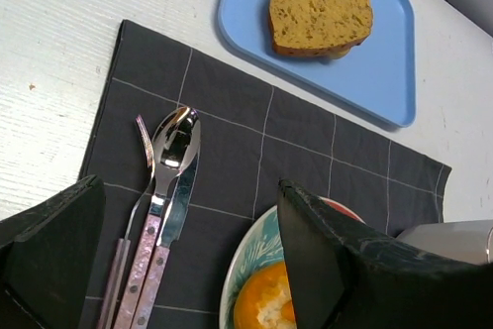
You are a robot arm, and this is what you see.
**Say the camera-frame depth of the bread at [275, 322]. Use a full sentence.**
The bread at [275, 322] sits 0.290m from the camera.

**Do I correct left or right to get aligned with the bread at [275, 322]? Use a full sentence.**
The bread at [275, 322] lies to the gripper's right.

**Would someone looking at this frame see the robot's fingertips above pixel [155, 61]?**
No.

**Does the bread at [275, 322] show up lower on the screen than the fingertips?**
Yes.

